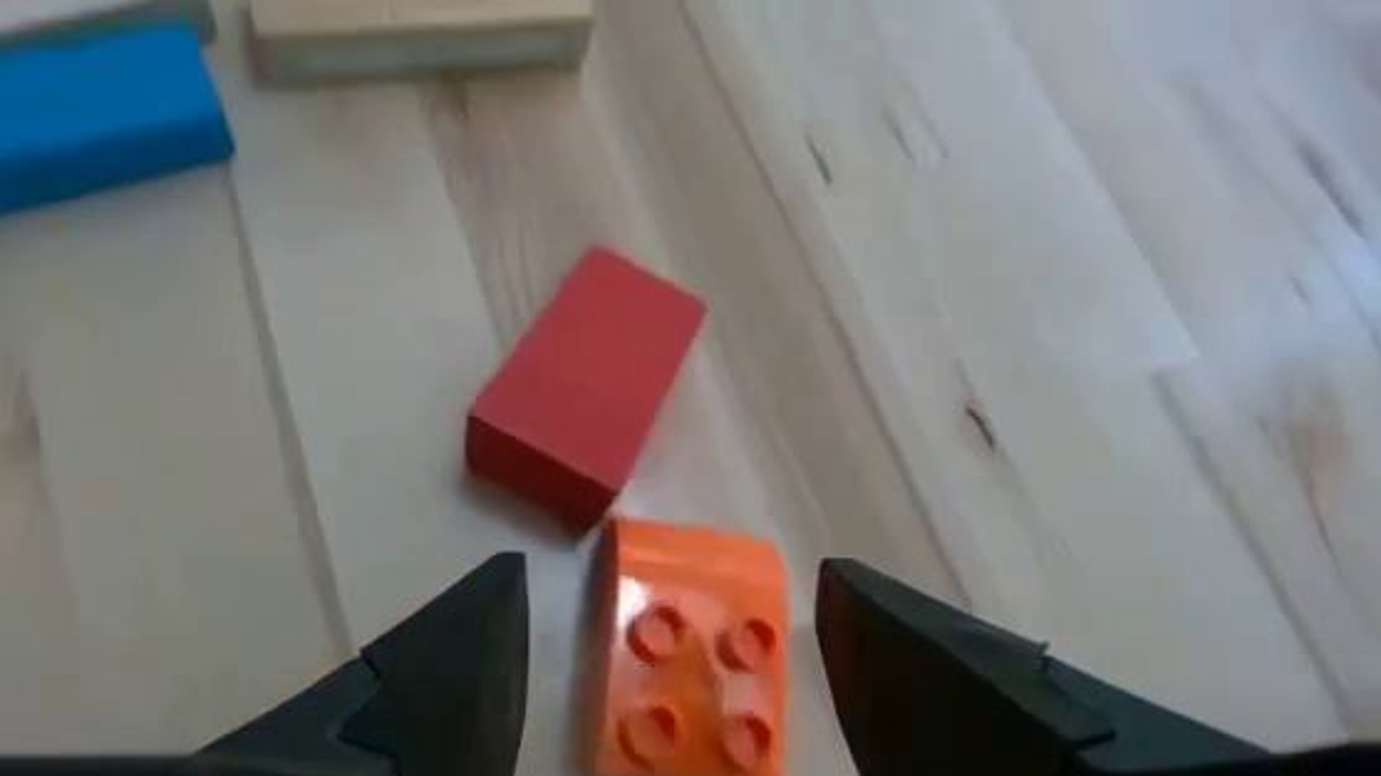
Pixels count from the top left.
Can I get the width of the red wedge?
[A] 2.9 cm
[B] 1.4 cm
Answer:
A
Report the point-to-point distance between the red wedge at [583, 385] and the orange studded block at [697, 658].
[A] 5.3 cm
[B] 7.8 cm
Answer:
A
Let me know the depth of the blue bar.
[A] 15.0 cm
[B] 7.8 cm
[C] 4.1 cm
Answer:
A
